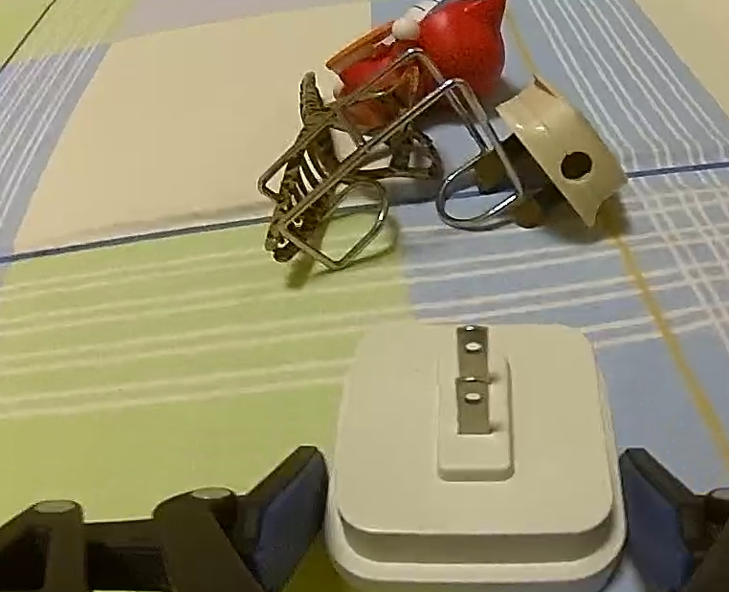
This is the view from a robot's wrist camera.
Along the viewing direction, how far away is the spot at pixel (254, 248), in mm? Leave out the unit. 238
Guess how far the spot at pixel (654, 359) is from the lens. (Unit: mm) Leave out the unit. 188
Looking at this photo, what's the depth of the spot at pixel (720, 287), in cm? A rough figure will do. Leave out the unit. 20
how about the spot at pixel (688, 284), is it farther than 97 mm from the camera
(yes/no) yes
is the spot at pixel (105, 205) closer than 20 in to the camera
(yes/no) yes
